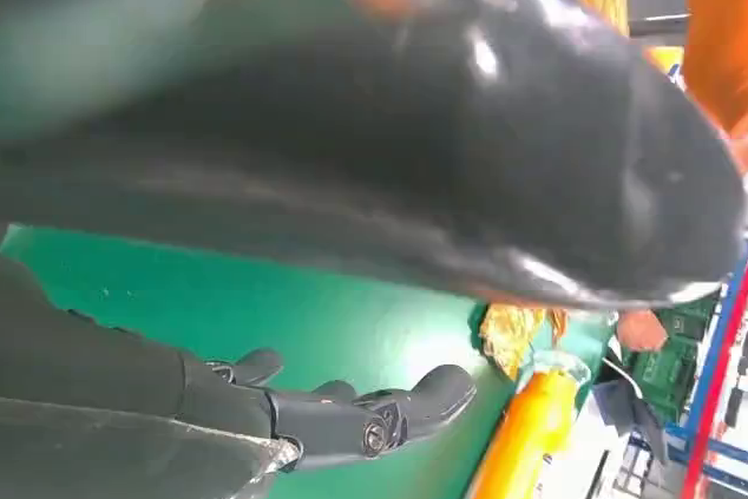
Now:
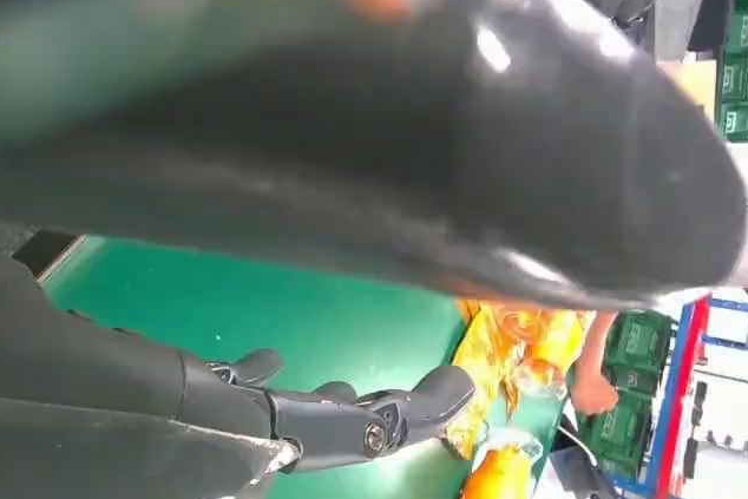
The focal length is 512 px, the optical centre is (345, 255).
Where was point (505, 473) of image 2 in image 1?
[551, 394]
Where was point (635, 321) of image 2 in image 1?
hidden
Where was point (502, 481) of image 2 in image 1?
[547, 402]
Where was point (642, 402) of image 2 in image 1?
[688, 348]
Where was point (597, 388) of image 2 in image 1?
[645, 324]
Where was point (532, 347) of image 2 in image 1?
hidden
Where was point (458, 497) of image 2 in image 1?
[501, 417]
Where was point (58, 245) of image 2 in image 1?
hidden
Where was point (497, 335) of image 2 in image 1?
hidden
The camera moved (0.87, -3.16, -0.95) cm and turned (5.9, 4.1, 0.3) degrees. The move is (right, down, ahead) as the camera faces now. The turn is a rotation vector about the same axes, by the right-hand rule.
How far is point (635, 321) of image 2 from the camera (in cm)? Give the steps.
Match in image 1: hidden, so can't triangulate
Estimated depth ≈ 268.9 cm
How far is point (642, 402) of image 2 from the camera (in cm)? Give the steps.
Match in image 1: (688, 348)
Lens distortion: small
Without the rotation = (688, 348) rotated by (-5.9, -4.1, -0.3) degrees = (645, 397)
Parallax in y = 397 - 402 = -5 px, too small to triangulate
Estimated depth ≈ 245.6 cm
